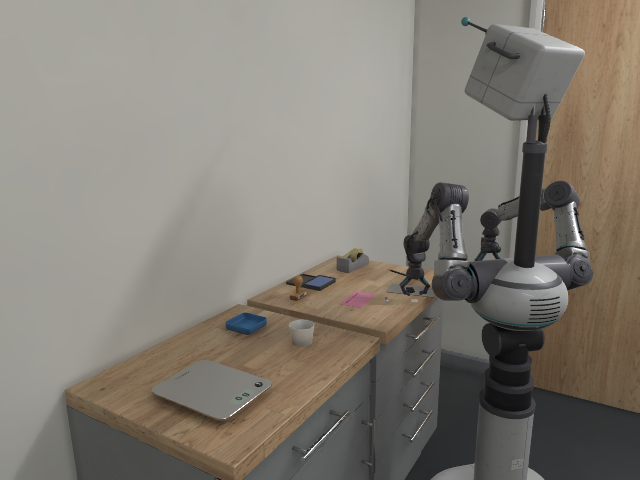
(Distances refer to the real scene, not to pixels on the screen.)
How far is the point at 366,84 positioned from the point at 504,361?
132.3 centimetres

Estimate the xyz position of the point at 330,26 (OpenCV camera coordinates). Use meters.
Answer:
(0.039, -0.798, 1.902)

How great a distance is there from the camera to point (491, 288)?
1.316m

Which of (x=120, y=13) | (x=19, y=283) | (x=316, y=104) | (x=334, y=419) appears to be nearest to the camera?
(x=19, y=283)

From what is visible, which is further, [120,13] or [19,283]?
[120,13]

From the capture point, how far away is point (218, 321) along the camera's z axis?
4.917ft

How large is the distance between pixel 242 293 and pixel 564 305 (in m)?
0.943

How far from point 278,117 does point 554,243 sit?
152.8 cm

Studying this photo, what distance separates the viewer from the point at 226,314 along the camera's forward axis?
1.549m

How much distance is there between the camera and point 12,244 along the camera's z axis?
1.009 metres

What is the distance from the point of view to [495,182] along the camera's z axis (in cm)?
252.2

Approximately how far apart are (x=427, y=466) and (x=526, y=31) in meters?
1.666

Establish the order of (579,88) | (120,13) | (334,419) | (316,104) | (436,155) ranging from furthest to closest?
(436,155), (579,88), (316,104), (334,419), (120,13)

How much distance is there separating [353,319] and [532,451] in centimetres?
123.9

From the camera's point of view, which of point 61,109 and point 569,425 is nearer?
point 61,109

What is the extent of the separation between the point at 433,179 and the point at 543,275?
1439 mm

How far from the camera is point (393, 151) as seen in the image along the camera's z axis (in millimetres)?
2535

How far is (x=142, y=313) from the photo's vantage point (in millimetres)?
1309

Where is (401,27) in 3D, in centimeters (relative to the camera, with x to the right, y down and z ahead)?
(39.1, -101.8, 243.7)

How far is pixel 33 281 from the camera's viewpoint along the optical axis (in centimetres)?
105.5

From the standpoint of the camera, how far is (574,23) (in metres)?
2.203

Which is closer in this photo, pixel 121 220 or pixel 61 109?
pixel 61 109

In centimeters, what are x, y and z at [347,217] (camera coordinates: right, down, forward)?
(11.9, -9.7, 220.4)
